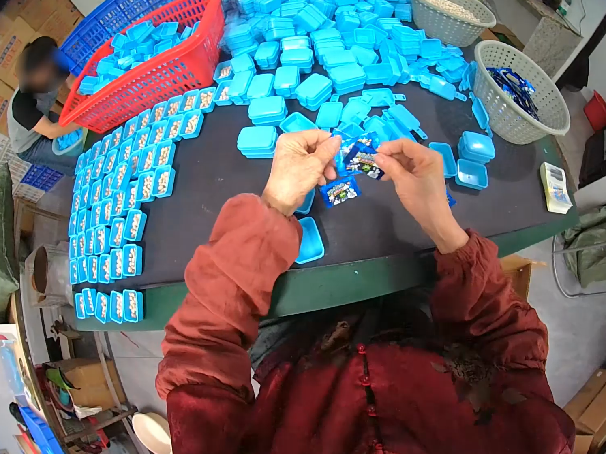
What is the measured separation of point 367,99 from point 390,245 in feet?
0.838

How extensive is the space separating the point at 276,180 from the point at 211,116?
29.2cm

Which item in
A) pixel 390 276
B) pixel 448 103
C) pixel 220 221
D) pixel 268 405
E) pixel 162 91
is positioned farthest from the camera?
pixel 162 91

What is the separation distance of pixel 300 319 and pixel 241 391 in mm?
268

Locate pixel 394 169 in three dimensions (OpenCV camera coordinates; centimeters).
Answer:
(9.9, -6.3, 25.6)

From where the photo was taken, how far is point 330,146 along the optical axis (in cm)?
27.7

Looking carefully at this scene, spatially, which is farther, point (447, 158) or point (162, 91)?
point (162, 91)

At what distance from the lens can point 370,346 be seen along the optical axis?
0.259 meters

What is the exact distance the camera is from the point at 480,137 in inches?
12.22

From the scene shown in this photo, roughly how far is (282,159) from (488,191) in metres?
0.340

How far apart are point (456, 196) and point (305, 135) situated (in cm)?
25.1

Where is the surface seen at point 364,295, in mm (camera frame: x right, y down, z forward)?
(83, 94, 325)

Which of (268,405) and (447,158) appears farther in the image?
(447,158)

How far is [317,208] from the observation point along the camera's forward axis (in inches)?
14.19

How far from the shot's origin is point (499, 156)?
342mm

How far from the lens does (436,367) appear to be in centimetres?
20.7

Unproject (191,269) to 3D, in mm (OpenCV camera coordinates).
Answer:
(-132, 50, 272)

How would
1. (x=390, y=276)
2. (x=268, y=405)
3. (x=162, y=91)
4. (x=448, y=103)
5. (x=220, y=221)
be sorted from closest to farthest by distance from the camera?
1. (x=268, y=405)
2. (x=220, y=221)
3. (x=390, y=276)
4. (x=448, y=103)
5. (x=162, y=91)

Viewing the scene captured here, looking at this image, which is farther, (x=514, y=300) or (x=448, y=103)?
(x=448, y=103)

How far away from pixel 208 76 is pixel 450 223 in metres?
0.510

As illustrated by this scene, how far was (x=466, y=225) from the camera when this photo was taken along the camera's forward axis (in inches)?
12.76

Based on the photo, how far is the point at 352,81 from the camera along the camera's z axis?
1.224ft

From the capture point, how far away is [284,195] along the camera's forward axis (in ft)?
0.835
